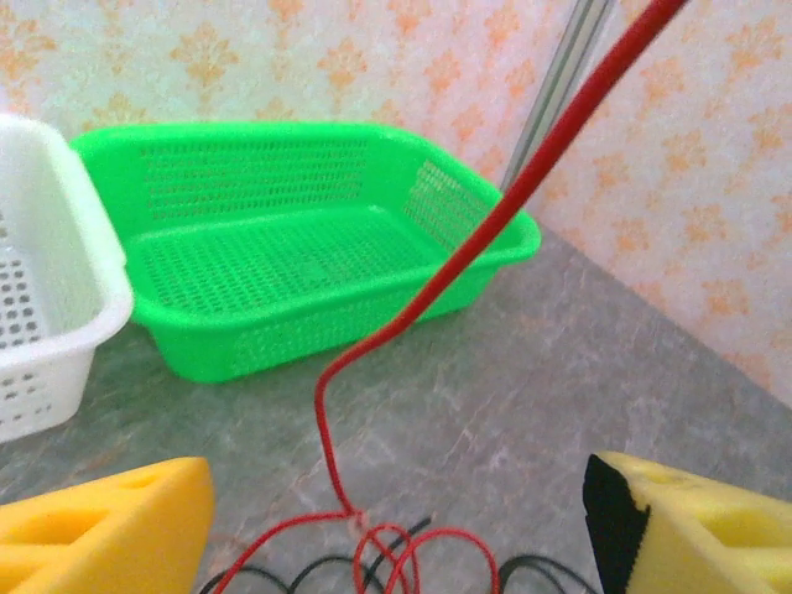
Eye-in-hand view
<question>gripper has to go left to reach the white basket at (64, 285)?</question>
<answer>yes</answer>
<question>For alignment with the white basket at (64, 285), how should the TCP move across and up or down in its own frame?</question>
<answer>left: 23.0cm, down: 6.6cm</answer>
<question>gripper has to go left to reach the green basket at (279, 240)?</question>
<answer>yes</answer>
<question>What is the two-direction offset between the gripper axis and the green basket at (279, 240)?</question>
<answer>left: 12.3cm, down: 9.4cm</answer>
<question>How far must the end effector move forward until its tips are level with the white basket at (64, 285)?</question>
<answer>approx. 23.3cm</answer>
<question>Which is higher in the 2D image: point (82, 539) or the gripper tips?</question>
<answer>the gripper tips</answer>
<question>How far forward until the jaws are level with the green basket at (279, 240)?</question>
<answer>approx. 41.0cm</answer>
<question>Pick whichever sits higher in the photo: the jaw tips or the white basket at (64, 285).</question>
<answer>the white basket at (64, 285)</answer>
